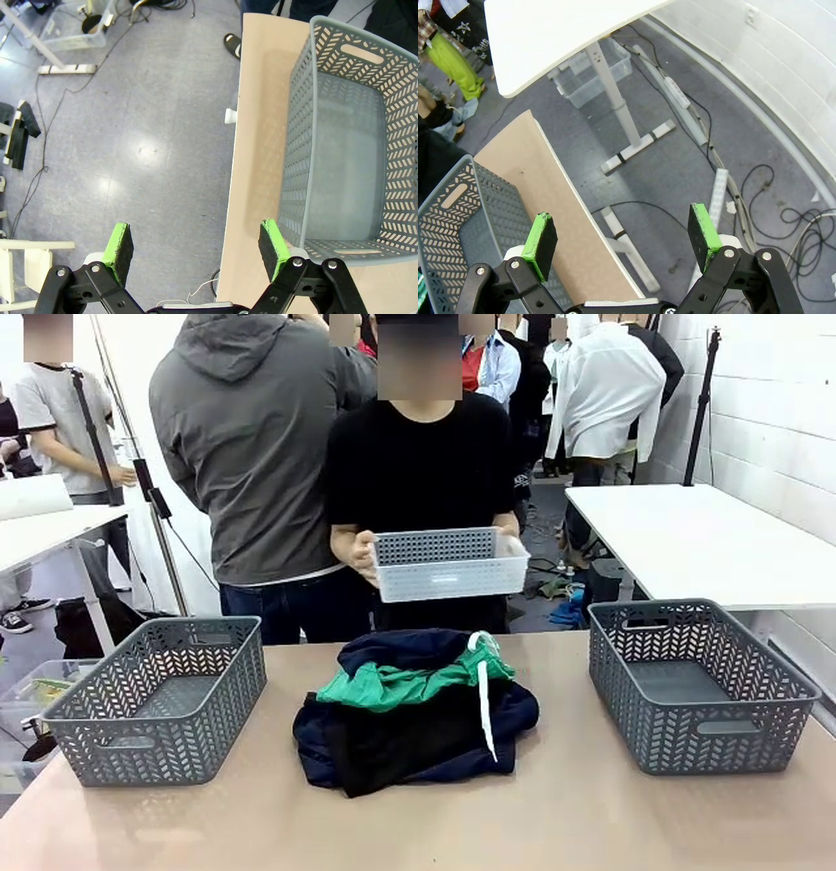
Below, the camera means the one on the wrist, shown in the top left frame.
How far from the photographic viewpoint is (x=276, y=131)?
359mm

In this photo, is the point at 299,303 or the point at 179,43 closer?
the point at 299,303

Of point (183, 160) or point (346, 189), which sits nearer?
point (346, 189)

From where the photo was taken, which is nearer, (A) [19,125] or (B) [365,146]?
(B) [365,146]

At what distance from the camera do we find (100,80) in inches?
49.54

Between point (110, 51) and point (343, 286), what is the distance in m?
1.559

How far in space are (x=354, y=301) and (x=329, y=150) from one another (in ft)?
1.072

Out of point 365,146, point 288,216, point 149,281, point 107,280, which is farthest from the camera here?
point 149,281

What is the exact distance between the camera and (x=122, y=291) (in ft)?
0.243

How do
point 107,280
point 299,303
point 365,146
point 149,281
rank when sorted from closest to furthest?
point 107,280, point 299,303, point 365,146, point 149,281

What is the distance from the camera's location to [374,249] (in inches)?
10.45

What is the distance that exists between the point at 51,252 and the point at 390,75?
1.517 m

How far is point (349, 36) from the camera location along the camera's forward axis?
0.267 m

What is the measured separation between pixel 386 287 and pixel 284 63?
473mm

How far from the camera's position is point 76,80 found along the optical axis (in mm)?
1266

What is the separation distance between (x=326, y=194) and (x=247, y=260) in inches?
6.27

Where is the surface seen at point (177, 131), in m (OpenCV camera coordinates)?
(-0.160, -0.135, 1.192)

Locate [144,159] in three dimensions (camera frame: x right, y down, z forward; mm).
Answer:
(-326, 8, 1173)

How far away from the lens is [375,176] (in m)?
0.343

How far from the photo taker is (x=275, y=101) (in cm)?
36.6

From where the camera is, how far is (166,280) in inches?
42.29

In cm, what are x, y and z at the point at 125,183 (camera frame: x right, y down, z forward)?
(-42.8, 12.8, 115.7)

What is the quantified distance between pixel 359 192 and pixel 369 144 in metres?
0.087
